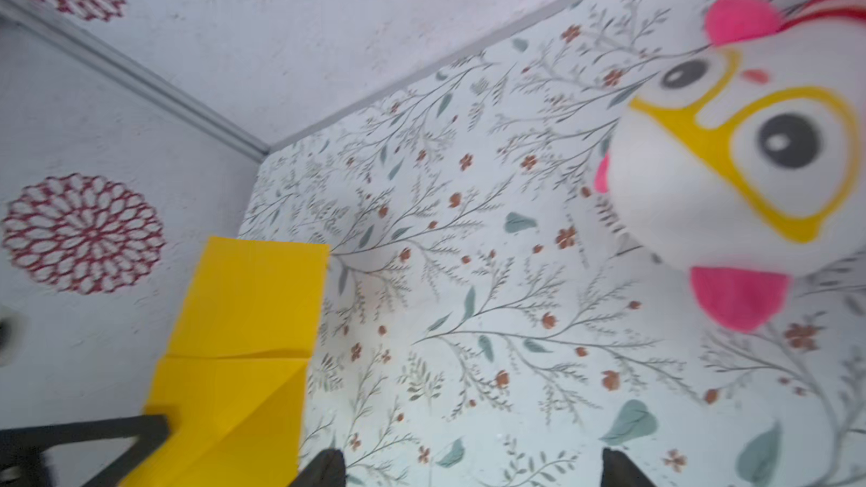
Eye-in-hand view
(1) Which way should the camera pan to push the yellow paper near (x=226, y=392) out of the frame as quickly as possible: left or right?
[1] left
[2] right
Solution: [2] right
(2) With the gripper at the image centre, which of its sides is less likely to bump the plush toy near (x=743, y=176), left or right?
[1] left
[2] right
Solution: [1] left
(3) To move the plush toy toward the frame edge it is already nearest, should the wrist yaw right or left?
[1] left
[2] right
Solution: [1] left
